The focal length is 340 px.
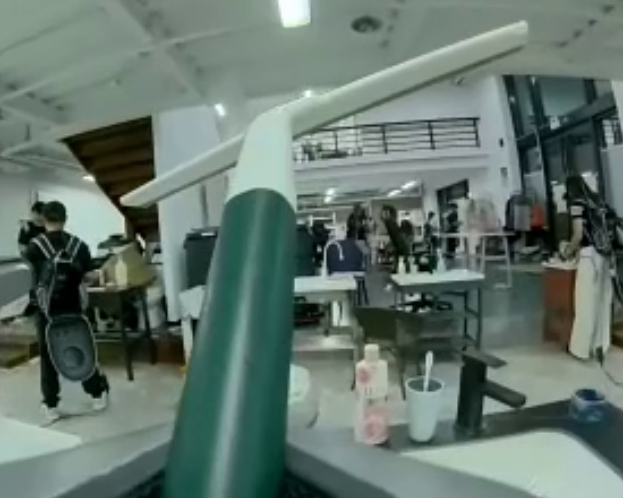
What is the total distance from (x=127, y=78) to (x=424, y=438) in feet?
11.702

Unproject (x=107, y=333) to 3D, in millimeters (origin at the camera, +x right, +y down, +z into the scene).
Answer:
(-1984, 870, 2926)

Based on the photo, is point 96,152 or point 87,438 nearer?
point 87,438

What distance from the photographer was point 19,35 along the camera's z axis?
167.3 cm

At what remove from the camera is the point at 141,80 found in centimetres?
290.7

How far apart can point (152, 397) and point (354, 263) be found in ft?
7.389

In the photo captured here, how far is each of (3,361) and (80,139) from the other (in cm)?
290.3

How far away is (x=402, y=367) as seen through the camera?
9.280 feet

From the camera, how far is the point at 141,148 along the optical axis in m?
3.842

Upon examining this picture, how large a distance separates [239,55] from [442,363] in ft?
11.000

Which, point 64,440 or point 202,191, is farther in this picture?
point 202,191

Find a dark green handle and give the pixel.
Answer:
[232, 338]

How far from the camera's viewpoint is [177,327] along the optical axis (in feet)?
10.921

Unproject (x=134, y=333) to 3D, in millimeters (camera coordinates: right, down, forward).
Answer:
(-1732, 873, 3044)

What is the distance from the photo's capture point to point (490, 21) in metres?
2.652

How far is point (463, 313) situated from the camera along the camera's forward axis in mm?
3149

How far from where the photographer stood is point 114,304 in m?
2.792

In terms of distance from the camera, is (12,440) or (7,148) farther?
(7,148)
